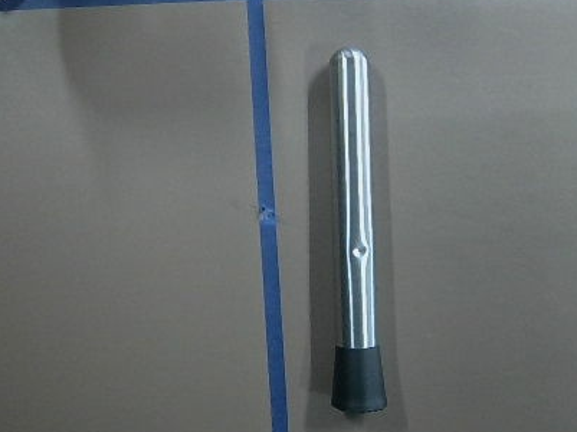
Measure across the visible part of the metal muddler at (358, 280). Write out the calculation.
Real span ≈ 20.5 cm
Edges: (358, 51), (359, 412)
Span in the image = √((359 - 358)² + (412 - 51)²) = 361 px
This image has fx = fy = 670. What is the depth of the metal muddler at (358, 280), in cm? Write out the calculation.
Distance = focal length × real span / span in the image = 670 × 20.5 / 361 = 38.0 cm
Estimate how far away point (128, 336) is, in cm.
39.3
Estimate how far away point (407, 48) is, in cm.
40.5
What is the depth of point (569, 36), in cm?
41.0
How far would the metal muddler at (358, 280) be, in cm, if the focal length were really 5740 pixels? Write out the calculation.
Distance = focal length × real span / span in the image = 5740 × 20.5 / 361 = 326.0 cm
